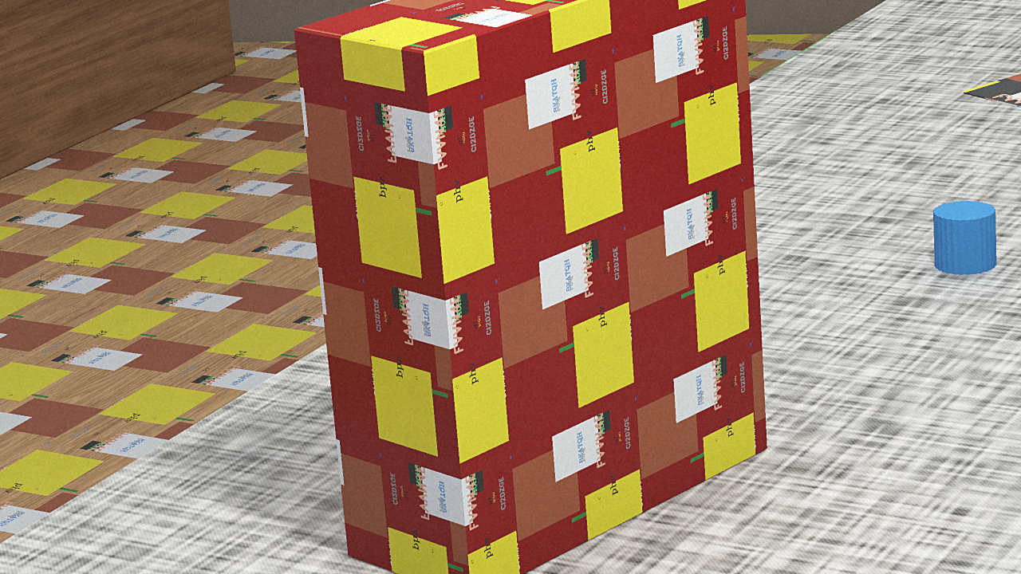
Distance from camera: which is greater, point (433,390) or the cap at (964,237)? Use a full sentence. Comparing the cap at (964,237) and point (433,390), the more distant object is the cap at (964,237).
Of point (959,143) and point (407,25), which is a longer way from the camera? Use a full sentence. Measured from the camera, the farther of point (959,143) and point (407,25) is point (959,143).
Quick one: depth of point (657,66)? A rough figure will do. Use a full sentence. Point (657,66) appears at a camera distance of 103 centimetres.
